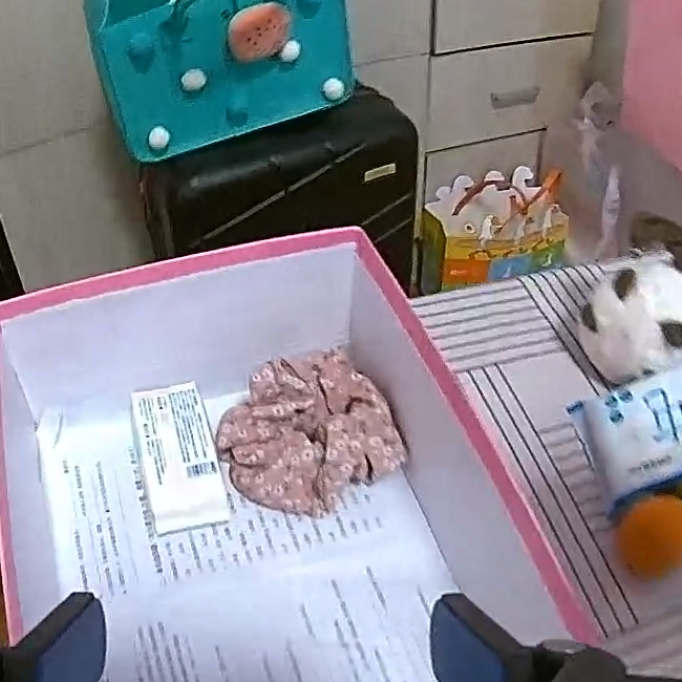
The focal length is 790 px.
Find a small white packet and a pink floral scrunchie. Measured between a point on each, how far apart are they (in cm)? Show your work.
Small white packet: at (178, 470), depth ≈ 42.2 cm
Pink floral scrunchie: at (312, 442), depth ≈ 41.6 cm
Offset across the image ≈ 7.3 cm
Depth offset = 42.2 - 41.6 = 0.6 cm
Total distance = √(offset across the image² + depth offset²) = √(7.3² + 0.6²) = 7.3 cm
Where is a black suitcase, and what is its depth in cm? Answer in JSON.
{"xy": [283, 183], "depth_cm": 92.5}
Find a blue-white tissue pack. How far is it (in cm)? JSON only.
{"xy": [679, 433], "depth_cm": 39.9}
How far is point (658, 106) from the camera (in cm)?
99.0
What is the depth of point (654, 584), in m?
0.385
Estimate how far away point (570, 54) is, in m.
1.188
